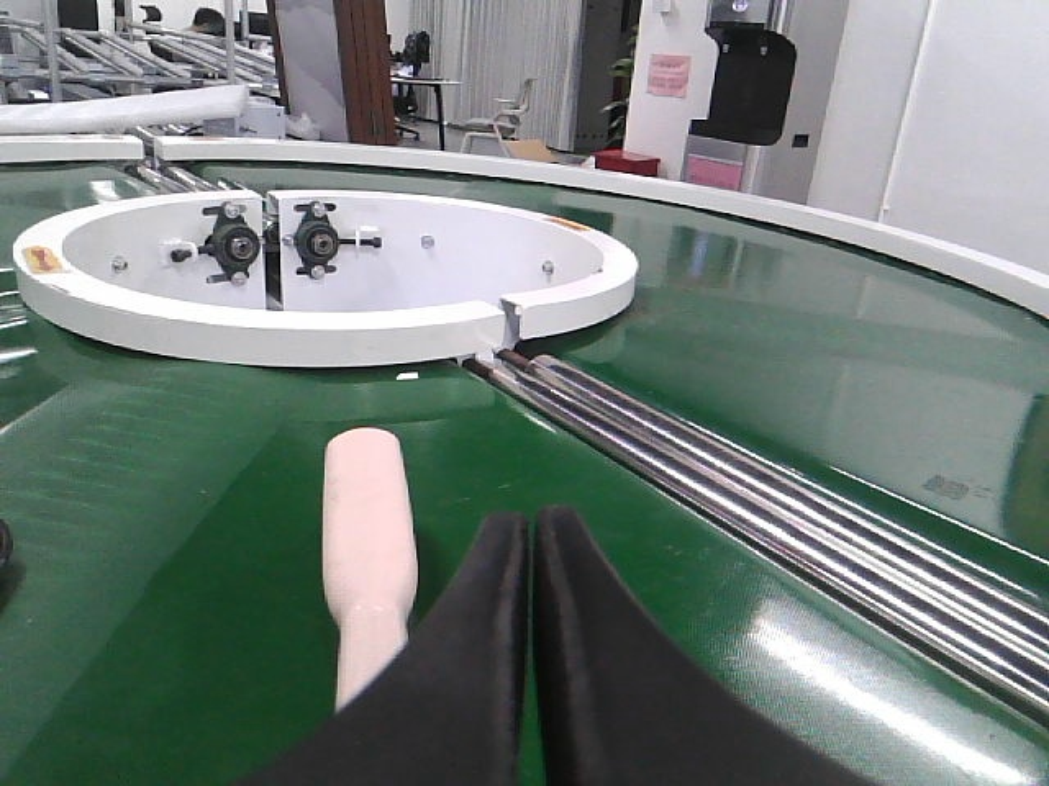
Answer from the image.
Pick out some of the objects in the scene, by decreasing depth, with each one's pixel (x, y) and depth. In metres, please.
- black round object: [317, 243]; 1.125 m
- black metal valve: [317, 243]; 1.125 m
- black round object: [235, 246]; 1.044 m
- black metal valve: [233, 244]; 1.042 m
- long metal rod: [964, 616]; 0.418 m
- white plastic paddle: [369, 551]; 0.322 m

